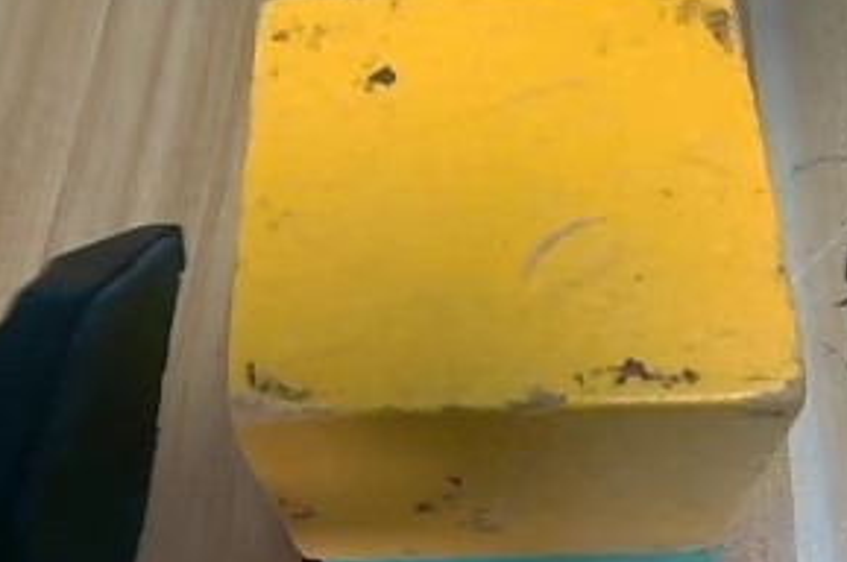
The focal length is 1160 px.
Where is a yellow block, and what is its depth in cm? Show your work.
Position in the image: (514, 218)
Edges: (235, 275), (780, 261)
Size in the image = sqrt((780 - 235)**2 + (275 - 261)**2) = 545 px
Actual size ~ 4.1 cm
Distance from the camera = focal length * actual size / size in the image = 1160 * 4.1 / 545 = 8.7 cm
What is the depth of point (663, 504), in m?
0.099
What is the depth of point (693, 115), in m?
0.091
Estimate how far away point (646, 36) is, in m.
0.095
